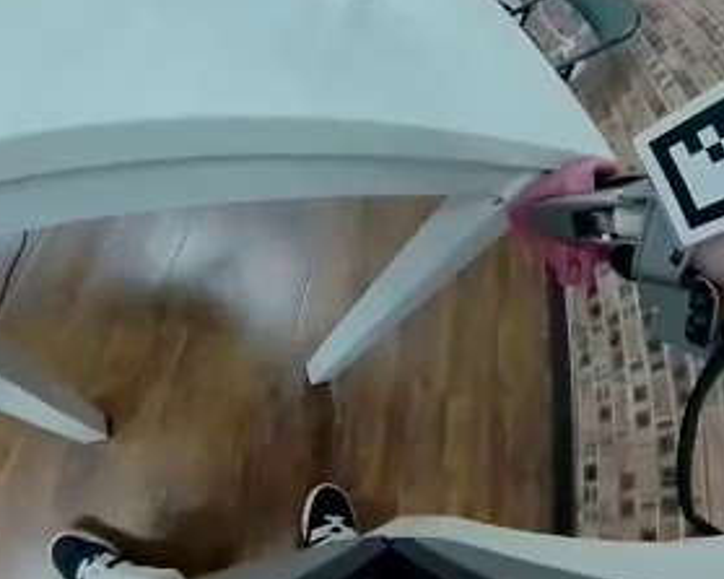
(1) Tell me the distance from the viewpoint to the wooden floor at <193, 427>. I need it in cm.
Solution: roughly 75.2 centimetres
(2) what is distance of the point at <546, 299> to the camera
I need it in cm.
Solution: roughly 133.2 centimetres
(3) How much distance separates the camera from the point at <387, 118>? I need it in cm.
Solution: roughly 20.2 centimetres
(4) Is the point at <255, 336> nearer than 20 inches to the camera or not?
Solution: no
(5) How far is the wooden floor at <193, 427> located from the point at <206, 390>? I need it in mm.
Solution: roughly 83 millimetres
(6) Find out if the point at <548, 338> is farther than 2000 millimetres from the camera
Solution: no
